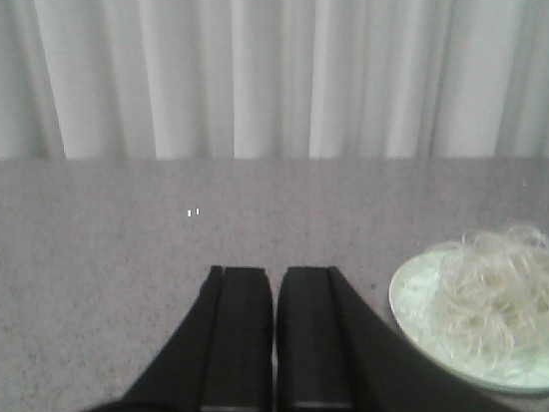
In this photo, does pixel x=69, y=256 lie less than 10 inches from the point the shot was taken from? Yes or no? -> no
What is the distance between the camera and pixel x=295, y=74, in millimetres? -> Pixel x=295, y=74 appears at a camera distance of 754 millimetres.
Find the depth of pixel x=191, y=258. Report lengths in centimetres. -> Pixel x=191, y=258 lies at roughly 57.5 centimetres from the camera.
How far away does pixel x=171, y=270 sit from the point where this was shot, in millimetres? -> The camera sees pixel x=171, y=270 at a depth of 558 millimetres.
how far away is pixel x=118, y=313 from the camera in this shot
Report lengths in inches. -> The distance between the lens and pixel x=118, y=313 is 19.8 inches.
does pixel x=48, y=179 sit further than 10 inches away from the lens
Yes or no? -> yes
